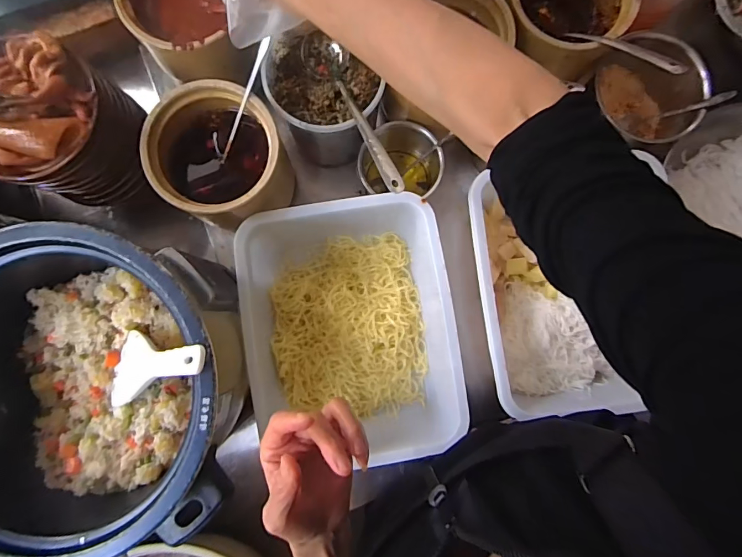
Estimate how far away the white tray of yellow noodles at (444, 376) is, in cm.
60.0
